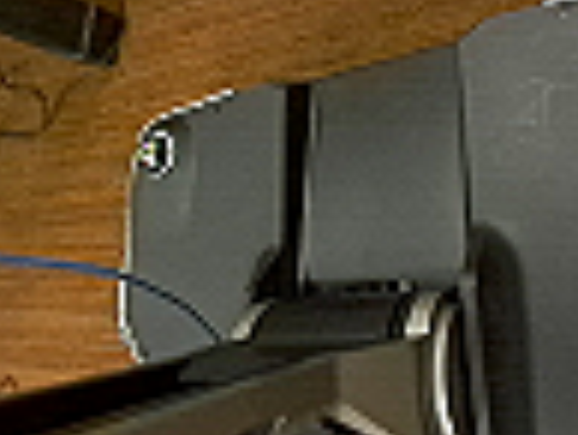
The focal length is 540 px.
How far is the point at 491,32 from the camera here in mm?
446

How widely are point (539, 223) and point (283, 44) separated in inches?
19.12

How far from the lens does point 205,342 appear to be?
0.572m

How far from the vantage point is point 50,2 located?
1027 mm

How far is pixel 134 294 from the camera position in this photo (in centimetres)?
65.2

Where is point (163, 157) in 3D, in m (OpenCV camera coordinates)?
(-0.140, -0.069, 0.646)

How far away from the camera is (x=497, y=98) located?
43.2 cm

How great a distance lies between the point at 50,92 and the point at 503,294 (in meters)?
0.915

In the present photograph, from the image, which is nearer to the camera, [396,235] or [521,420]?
[521,420]

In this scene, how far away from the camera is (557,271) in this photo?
15.07 inches

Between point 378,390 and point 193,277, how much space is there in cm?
32.8

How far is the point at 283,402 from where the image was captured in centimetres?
25.0

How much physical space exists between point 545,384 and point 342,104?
1.130ft

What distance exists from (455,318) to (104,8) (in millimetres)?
965

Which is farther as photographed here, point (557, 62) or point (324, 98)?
point (324, 98)

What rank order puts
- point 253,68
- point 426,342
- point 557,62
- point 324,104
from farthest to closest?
point 253,68, point 324,104, point 557,62, point 426,342

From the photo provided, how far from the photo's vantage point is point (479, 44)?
1.476 feet

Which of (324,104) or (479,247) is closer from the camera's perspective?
(479,247)

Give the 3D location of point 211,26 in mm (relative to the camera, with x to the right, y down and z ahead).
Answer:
(-120, -306, 886)

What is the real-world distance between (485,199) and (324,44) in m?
0.370

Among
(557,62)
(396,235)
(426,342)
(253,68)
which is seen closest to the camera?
(426,342)

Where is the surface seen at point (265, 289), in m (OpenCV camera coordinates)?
(-0.021, 0.070, 0.535)

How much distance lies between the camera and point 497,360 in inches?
15.37
